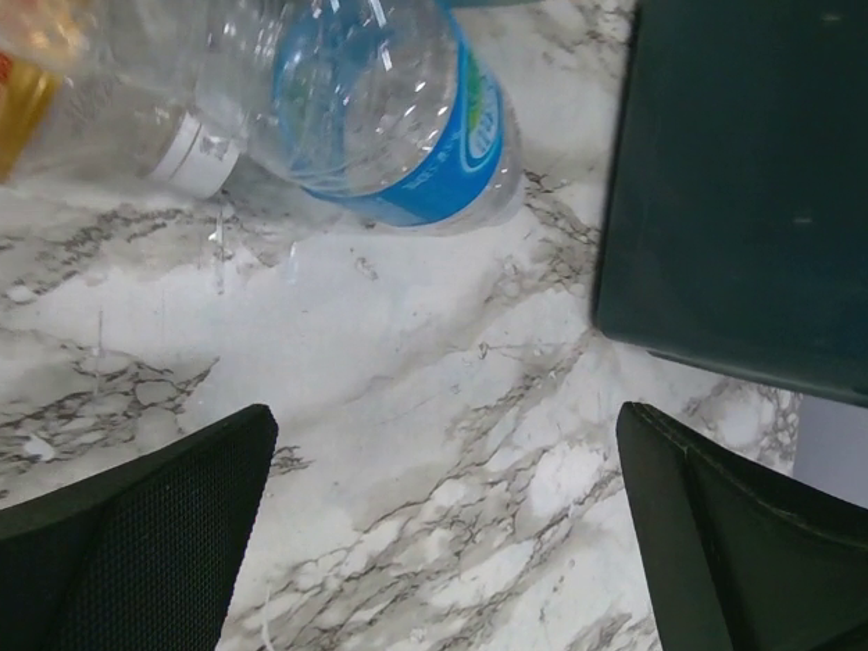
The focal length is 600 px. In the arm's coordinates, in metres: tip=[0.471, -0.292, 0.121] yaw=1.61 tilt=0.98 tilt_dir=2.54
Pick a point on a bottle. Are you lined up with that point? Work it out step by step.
Bottle: at (347, 86)
Where the gripper would land, going straight down: (262, 359)
Error right in the image ≈ -0.008 m, after correcting for the viewing angle (in raw pixels, the point is right of the landing spot)
Error up in the image ≈ 0.082 m
Image right, in the arm's axes = (cos(yaw), sin(yaw)) = (cos(1.61), sin(1.61)) = (-0.039, 0.999)
Image up, in the arm's axes = (-sin(yaw), cos(yaw)) = (-0.999, -0.039)
Move = error right · image right + error up · image up = -0.008 · (-0.039, 0.999) + 0.082 · (-0.999, -0.039) = (-0.082, -0.011) m
Target = tip + move = (0.471, -0.292) + (-0.082, -0.011) = (0.389, -0.303) m
Length of the move = √((-0.082)² + (-0.011)²) = 0.083 m
Lined up (within 0.02 m)? 0.083 ≥ 0.02, so no
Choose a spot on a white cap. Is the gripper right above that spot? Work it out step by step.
White cap: at (196, 165)
Where the gripper would land, going straight down: (262, 359)
Error right in the image ≈ -0.036 m
Error up in the image ≈ 0.062 m
Image right, in the arm's axes = (cos(yaw), sin(yaw)) = (cos(1.61), sin(1.61)) = (-0.039, 0.999)
Image up, in the arm's axes = (-sin(yaw), cos(yaw)) = (-0.999, -0.039)
Move = error right · image right + error up · image up = -0.036 · (-0.039, 0.999) + 0.062 · (-0.999, -0.039) = (-0.061, -0.038) m
Target = tip + move = (0.471, -0.292) + (-0.061, -0.038) = (0.410, -0.330) m
Length of the move = √((-0.061)² + (-0.038)²) = 0.072 m
Lined up (within 0.02 m)? 0.072 ≥ 0.02, so no
